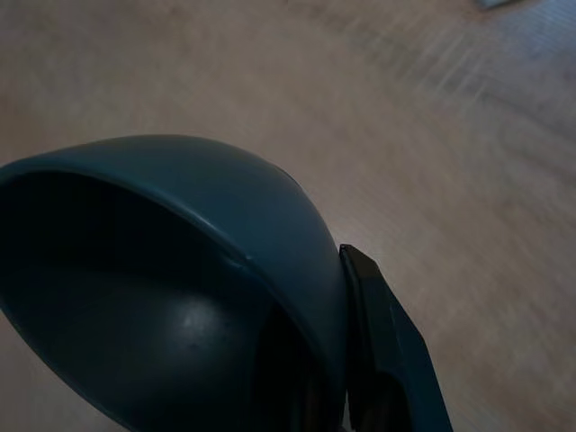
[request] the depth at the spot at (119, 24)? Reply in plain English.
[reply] From the lens, the spot at (119, 24) is about 20.8 centimetres away.
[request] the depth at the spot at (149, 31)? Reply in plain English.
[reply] From the lens, the spot at (149, 31) is about 20.5 centimetres away.
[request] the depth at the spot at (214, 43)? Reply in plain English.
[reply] From the lens, the spot at (214, 43) is about 19.9 centimetres away.
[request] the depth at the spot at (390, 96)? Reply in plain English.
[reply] From the lens, the spot at (390, 96) is about 18.2 centimetres away.
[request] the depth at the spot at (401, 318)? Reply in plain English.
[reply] From the lens, the spot at (401, 318) is about 6.4 centimetres away.
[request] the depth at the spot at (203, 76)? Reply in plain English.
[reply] From the lens, the spot at (203, 76) is about 19.3 centimetres away.
